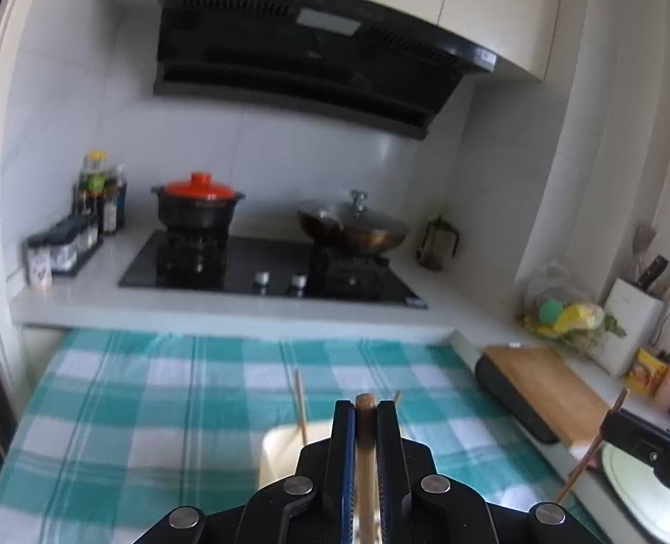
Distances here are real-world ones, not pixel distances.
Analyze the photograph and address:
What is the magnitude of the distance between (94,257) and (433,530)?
38.94 inches

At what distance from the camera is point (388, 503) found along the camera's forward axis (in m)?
0.070

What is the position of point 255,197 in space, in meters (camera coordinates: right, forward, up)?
(-0.261, 1.191, 0.249)

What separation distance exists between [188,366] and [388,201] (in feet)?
3.060

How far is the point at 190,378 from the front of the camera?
0.577 metres

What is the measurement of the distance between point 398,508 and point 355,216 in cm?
91.5

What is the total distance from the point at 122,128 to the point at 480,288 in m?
1.249

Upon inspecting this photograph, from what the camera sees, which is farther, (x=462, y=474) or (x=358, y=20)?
(x=358, y=20)

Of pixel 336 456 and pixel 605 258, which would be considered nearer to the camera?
pixel 336 456

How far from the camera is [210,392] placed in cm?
55.7

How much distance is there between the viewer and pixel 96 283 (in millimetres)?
697

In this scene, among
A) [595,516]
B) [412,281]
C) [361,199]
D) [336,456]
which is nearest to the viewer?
[336,456]

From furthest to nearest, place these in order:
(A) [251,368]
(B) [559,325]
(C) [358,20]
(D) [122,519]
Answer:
1. (B) [559,325]
2. (C) [358,20]
3. (A) [251,368]
4. (D) [122,519]

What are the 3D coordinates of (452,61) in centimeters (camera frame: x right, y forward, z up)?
(31.3, 88.7, 60.5)

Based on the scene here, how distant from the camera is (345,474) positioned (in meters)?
0.079

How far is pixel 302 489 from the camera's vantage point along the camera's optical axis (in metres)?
0.072

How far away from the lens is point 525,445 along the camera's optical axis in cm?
55.7

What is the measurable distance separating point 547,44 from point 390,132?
2.043ft

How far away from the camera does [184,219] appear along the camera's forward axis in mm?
835

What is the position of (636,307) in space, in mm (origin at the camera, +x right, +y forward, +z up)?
(781, 730, -67)

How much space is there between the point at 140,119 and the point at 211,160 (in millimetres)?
284

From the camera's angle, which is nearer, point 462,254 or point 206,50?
point 206,50

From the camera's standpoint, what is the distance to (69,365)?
1.689 feet
